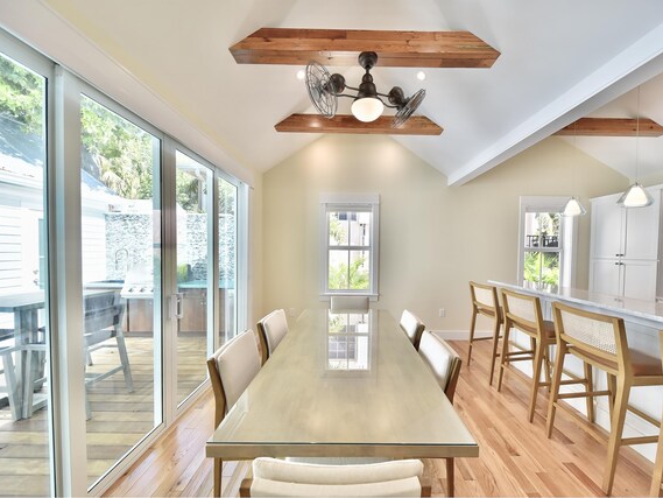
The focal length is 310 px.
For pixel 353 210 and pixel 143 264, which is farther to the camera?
pixel 353 210

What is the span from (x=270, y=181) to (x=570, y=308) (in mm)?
3789

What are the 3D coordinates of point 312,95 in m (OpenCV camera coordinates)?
(-0.11, -0.96, 1.92)

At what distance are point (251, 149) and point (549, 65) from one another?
114 inches

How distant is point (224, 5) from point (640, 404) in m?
3.54

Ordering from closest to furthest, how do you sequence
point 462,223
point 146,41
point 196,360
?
point 146,41 → point 196,360 → point 462,223

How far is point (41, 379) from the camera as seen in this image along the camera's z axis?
138cm

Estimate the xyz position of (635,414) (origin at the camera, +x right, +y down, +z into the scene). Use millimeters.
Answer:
(1847, 1003, 1752)

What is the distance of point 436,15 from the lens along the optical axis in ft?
6.72

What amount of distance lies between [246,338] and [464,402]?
78.5 inches

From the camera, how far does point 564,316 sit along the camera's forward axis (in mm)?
1951

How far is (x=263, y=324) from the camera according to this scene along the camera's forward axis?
1831 millimetres

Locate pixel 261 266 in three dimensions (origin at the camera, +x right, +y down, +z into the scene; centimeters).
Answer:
(-99, 25, 445)

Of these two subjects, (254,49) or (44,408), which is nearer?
(44,408)

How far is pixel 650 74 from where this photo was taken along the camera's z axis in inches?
63.6

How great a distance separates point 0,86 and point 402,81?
2.95 m

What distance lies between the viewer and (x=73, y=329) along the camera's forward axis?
1.46 metres

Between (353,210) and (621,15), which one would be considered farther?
(353,210)

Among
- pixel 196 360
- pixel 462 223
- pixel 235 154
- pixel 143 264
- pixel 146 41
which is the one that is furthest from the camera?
pixel 462 223

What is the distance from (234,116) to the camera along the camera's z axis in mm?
2813

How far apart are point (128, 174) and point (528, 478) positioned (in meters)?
2.94

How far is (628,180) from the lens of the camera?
423 centimetres

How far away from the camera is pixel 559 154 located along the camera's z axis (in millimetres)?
4249
